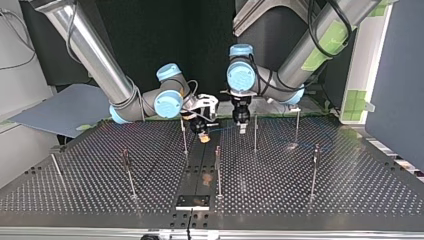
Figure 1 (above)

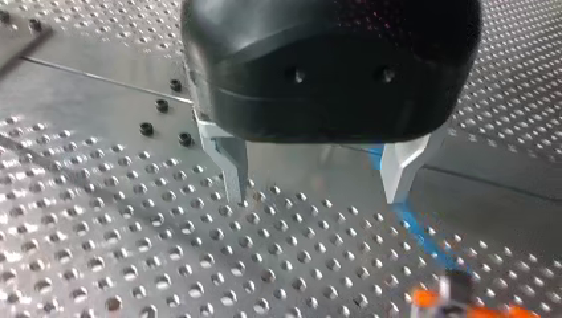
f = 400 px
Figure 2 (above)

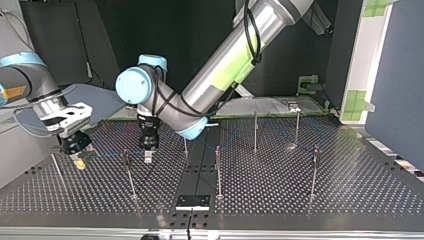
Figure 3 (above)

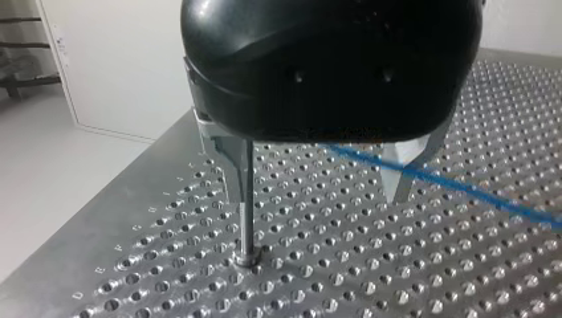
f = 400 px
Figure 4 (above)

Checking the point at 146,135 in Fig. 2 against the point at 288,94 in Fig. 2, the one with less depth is the point at 288,94 in Fig. 2.
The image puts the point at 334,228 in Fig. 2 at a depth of 29 cm.
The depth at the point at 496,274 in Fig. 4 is 27 cm.
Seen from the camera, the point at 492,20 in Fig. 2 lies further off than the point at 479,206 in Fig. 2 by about 24 cm.
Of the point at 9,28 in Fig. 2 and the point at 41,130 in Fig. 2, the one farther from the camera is the point at 9,28 in Fig. 2.
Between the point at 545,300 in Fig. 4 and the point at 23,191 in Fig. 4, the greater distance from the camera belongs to the point at 23,191 in Fig. 4.
